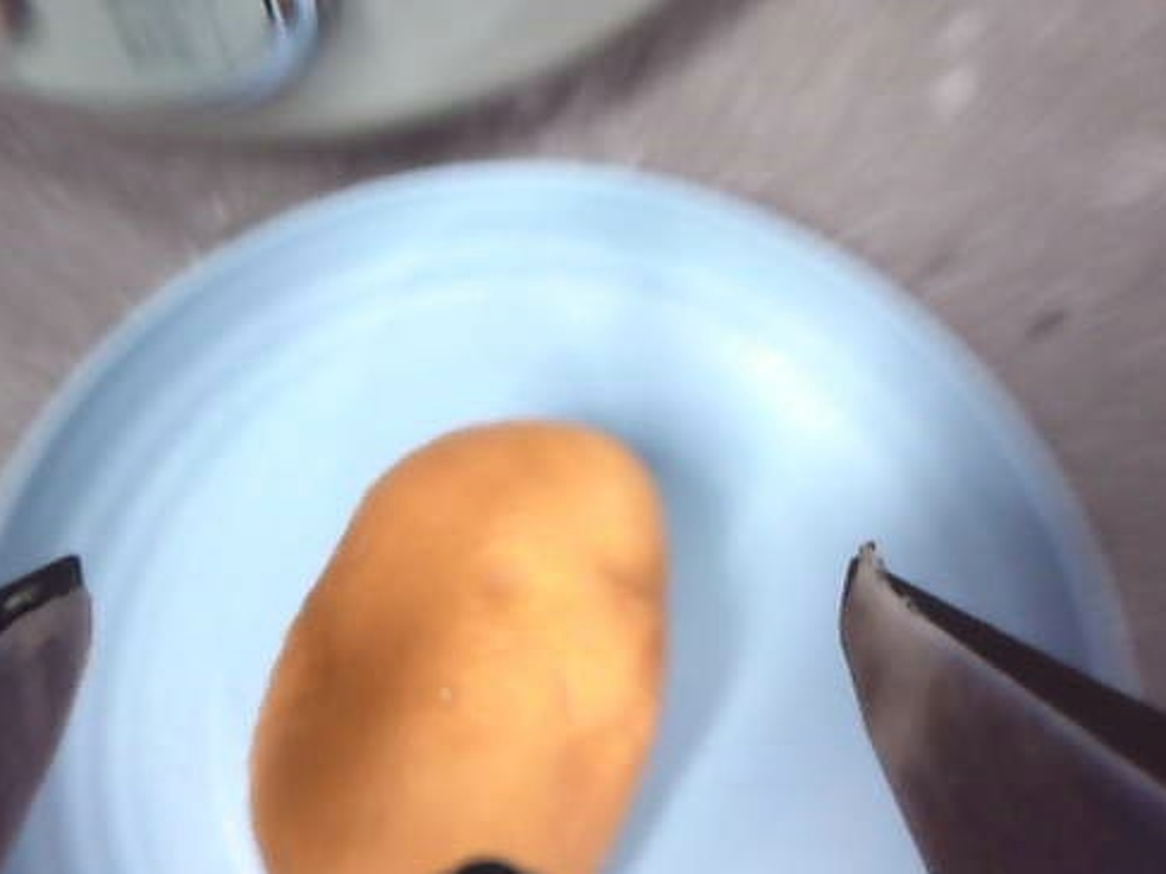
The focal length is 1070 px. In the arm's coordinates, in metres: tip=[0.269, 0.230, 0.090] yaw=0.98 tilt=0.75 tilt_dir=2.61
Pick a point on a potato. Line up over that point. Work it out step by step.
Potato: at (476, 669)
Where the gripper would land: (476, 615)
Error right in the picture ≈ -0.001 m
Error up in the picture ≈ -0.008 m
Picture right, in the arm's axes = (cos(yaw), sin(yaw)) = (cos(0.98), sin(0.98)) = (0.557, 0.830)
Picture up, in the arm's axes = (-sin(yaw), cos(yaw)) = (-0.830, 0.557)
Move = error right × picture right + error up × picture up = -0.001 × (0.557, 0.830) + (-0.008) × (-0.830, 0.557) = (0.006, -0.005) m
Target = tip + move = (0.269, 0.230) + (0.006, -0.005) = (0.275, 0.225) m
Distance to move = √(0.006² + (-0.005)²) = 0.008 m
Already lined up (within 0.02 m)? 0.008 < 0.02, so yes
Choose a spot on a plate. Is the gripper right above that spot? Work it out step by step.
Plate: at (811, 409)
Where the gripper would land: (476, 615)
Error right in the picture ≈ 0.063 m
Error up in the picture ≈ 0.048 m
Picture right, in the arm's axes = (cos(yaw), sin(yaw)) = (cos(0.98), sin(0.98)) = (0.557, 0.830)
Picture up, in the arm's axes = (-sin(yaw), cos(yaw)) = (-0.830, 0.557)
Move = error right × picture right + error up × picture up = 0.063 × (0.557, 0.830) + 0.048 × (-0.830, 0.557) = (-0.005, 0.079) m
Target = tip + move = (0.269, 0.230) + (-0.005, 0.079) = (0.264, 0.309) m
Distance to move = √((-0.005)² + 0.079²) = 0.079 m
Lined up (within 0.02 m)? 0.079 ≥ 0.02, so no
